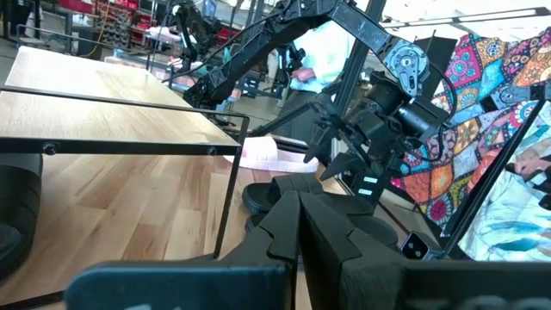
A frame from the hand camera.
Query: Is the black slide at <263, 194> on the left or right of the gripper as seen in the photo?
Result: left
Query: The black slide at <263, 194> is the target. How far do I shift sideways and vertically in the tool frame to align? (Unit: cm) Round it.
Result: left 4; down 17
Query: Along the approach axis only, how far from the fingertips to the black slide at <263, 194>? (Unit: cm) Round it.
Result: 33
